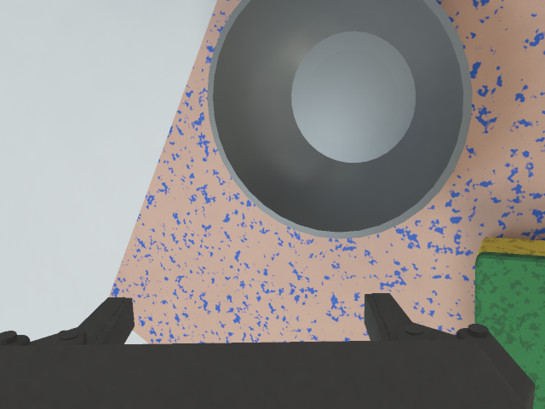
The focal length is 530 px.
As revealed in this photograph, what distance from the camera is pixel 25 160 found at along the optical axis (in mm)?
359

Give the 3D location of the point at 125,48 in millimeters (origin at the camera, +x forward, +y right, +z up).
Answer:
(298, -82, 87)

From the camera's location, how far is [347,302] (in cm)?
27.7

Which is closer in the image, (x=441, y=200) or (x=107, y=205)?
(x=441, y=200)

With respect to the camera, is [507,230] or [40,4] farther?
[40,4]

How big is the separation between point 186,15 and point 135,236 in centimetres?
13.7

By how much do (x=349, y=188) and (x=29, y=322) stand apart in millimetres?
290

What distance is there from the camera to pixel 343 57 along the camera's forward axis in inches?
9.43

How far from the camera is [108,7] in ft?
0.969

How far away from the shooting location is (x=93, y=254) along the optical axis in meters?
0.354

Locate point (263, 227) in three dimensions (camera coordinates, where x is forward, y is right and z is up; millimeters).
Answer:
(287, -5, -12)

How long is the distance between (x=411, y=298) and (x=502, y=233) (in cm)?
5.4

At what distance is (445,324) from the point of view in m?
0.256

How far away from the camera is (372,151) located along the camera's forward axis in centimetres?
24.5

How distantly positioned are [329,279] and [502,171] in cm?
10.1

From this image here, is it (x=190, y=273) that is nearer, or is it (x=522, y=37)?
(x=522, y=37)

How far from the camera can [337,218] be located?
23.6cm

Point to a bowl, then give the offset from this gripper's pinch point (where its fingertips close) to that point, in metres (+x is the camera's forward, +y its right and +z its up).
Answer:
[340,109], offset (0.090, 0.039, 0.075)
